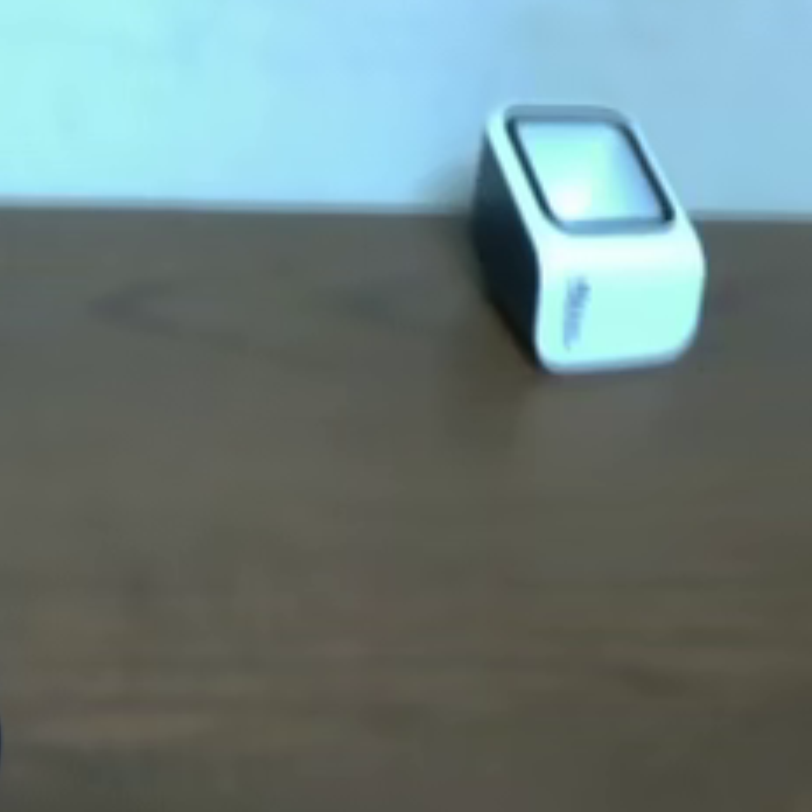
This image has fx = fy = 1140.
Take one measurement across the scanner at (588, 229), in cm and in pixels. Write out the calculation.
Physical size ≈ 13.6 cm
Opposite edges: (588, 106), (588, 372)
Size in the image = 372 − 106 = 266 px
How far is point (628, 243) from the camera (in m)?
0.52
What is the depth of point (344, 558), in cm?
40.5
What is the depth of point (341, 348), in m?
0.52
